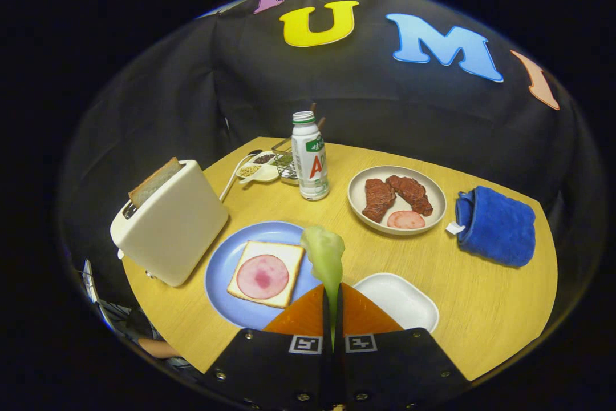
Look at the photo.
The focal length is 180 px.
To get the blue plate at [248, 314] to the position of the white bottle at [307, 141], move it in camera terms 7.5 centimeters to the right, 30.6 centimeters up and 10.0 centimeters forward.
the location of the bread at [269, 258] relative to the white bottle at [307, 141], in camera left/right, up/down, forward/back: 5.0 centimeters to the left, 21.8 centimeters down and 4.6 centimeters back
